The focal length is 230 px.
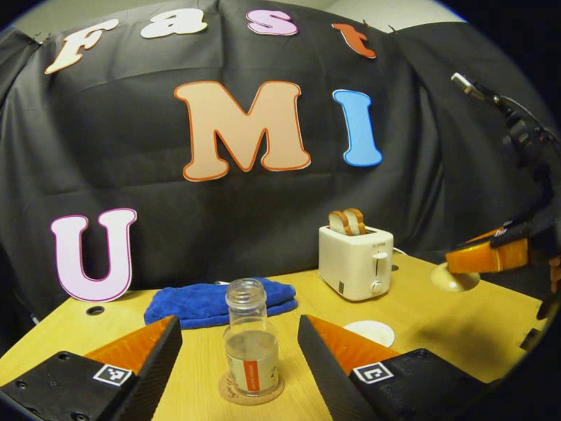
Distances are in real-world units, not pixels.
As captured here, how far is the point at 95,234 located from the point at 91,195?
0.13m

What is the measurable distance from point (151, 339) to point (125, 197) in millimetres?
555

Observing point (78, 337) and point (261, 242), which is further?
point (261, 242)

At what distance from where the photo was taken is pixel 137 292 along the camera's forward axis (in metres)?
0.51

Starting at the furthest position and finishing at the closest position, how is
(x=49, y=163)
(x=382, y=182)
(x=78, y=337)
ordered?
(x=382, y=182)
(x=49, y=163)
(x=78, y=337)

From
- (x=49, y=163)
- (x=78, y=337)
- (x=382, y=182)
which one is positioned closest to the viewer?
(x=78, y=337)

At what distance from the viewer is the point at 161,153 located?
0.52 meters

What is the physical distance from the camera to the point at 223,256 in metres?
0.61

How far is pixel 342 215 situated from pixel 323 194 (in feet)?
0.53

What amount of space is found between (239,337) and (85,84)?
88.9cm

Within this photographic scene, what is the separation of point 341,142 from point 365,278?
48.0 cm

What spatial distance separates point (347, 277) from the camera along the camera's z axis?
0.46 metres

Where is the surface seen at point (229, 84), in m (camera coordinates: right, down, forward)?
(-0.131, -0.430, 0.570)

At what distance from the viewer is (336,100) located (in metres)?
0.67

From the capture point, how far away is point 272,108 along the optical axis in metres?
0.60

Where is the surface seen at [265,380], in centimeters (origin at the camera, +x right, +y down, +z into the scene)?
(-0.5, 21.1, 18.3)

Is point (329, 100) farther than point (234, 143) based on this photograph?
Yes

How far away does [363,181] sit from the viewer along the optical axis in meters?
0.72

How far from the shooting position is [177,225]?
555 millimetres

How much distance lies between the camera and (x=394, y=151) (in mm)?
755

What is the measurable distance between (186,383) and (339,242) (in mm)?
434

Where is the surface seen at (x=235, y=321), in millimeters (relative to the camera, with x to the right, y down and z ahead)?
(-37, 113, 178)

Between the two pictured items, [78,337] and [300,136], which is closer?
[78,337]
